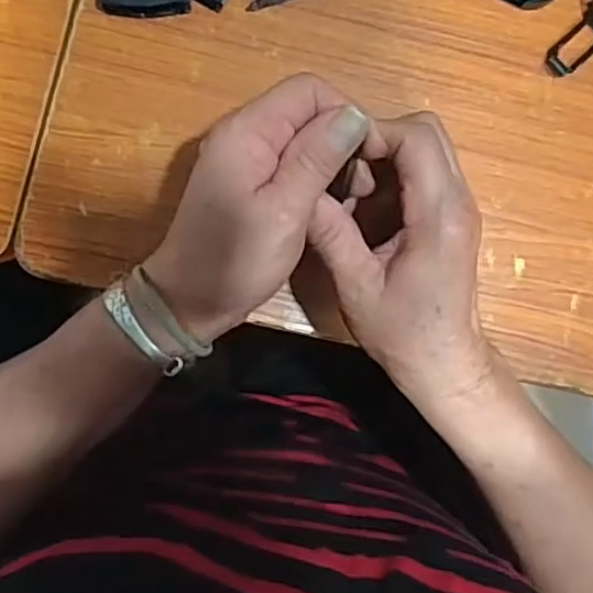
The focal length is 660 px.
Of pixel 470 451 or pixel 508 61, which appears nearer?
pixel 470 451

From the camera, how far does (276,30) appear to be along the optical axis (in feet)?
1.195

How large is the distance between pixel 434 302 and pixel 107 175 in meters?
0.191

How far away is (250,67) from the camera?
36.3 cm

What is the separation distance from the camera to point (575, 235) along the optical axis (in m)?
0.385

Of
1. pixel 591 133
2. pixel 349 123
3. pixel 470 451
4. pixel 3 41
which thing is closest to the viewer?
pixel 349 123

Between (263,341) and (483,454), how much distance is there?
0.704ft

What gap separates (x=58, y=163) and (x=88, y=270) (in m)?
0.061

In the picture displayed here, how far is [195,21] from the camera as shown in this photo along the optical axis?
35.9 centimetres

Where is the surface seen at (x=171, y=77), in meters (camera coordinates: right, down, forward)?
(-0.071, -0.124, 0.360)

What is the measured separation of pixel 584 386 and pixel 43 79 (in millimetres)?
350

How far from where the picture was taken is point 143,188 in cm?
36.1

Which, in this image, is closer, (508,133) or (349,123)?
(349,123)

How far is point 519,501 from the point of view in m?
0.318

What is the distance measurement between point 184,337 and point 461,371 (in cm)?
12.6

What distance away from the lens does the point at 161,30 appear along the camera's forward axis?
358 mm

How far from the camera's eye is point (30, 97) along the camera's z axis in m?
0.354

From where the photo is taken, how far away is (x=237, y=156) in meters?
0.266

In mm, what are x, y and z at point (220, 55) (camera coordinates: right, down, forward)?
(-43, -138, 361)

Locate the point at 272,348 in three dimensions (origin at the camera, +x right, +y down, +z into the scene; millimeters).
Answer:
(-18, 36, 494)

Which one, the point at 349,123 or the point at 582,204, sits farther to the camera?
the point at 582,204

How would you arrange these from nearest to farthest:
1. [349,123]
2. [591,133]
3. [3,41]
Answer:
[349,123] < [3,41] < [591,133]

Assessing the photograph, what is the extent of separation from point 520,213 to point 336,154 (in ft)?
0.513
